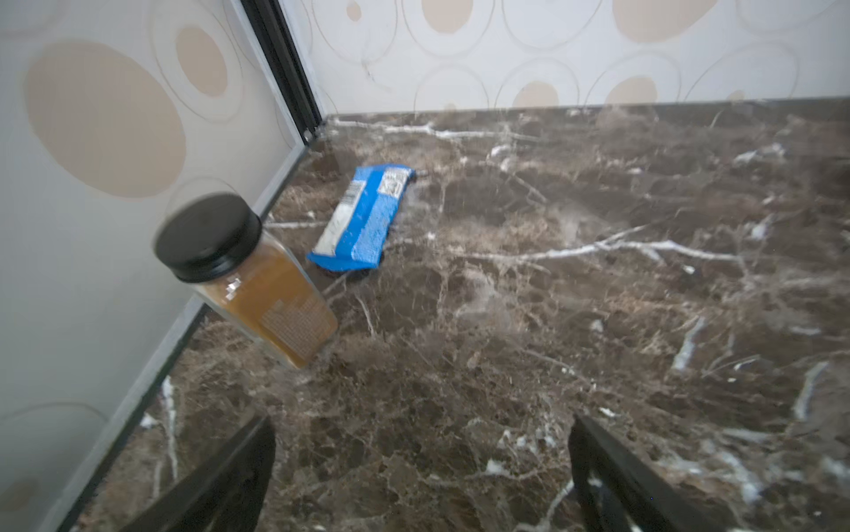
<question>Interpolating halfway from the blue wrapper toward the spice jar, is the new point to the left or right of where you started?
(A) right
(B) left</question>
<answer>B</answer>
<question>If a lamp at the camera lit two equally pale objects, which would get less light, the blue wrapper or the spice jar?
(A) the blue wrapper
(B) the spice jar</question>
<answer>A</answer>
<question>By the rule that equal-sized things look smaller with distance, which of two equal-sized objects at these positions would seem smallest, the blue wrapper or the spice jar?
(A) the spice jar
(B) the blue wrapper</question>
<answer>B</answer>
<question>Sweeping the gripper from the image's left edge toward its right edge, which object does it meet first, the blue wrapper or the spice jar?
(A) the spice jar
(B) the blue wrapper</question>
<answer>A</answer>
